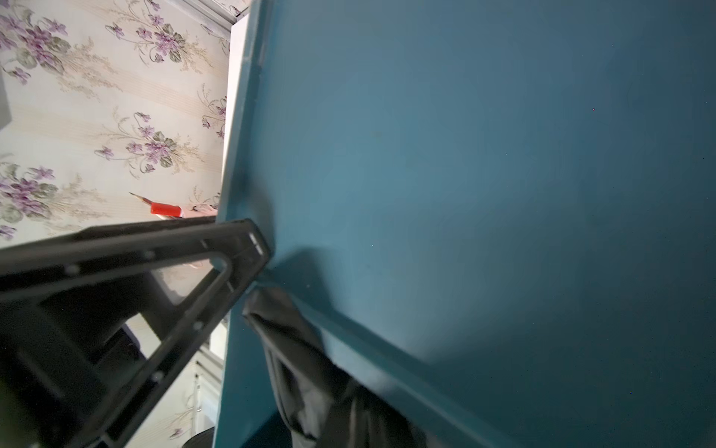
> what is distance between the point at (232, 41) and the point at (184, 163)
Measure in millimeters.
284 mm
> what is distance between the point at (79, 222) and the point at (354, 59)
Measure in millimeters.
627 mm
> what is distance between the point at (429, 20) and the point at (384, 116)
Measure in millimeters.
23 mm
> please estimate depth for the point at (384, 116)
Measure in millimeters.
68 mm
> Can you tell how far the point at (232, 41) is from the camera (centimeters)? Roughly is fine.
58 cm
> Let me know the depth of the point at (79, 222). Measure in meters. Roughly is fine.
0.45 m
